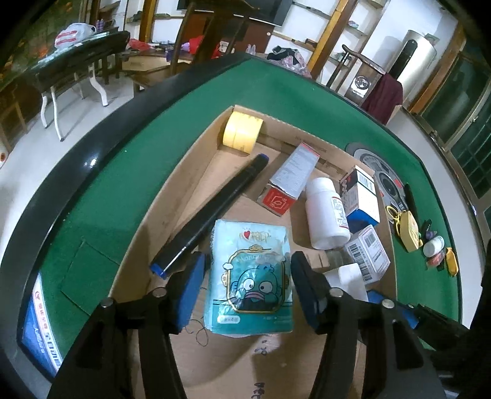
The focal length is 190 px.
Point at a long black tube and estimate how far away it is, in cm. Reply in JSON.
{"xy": [212, 211], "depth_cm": 13.6}
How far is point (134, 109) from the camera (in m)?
0.188
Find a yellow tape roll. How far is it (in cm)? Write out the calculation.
Pixel: (242, 131)
Edge pixels: (225, 125), (257, 137)
Size in pixels = sqrt((257 - 225)^2 + (137 - 125)^2) = 34 px
True size ≈ 3.3 cm
Distance = focal length * true size / size in pixels = 190 * 3.3 / 34 = 18.4 cm
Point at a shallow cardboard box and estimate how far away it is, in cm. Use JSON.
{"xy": [172, 196], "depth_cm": 12.1}
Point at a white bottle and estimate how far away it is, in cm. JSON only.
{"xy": [326, 214], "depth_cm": 14.6}
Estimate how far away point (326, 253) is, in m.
0.157
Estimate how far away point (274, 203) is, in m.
0.156
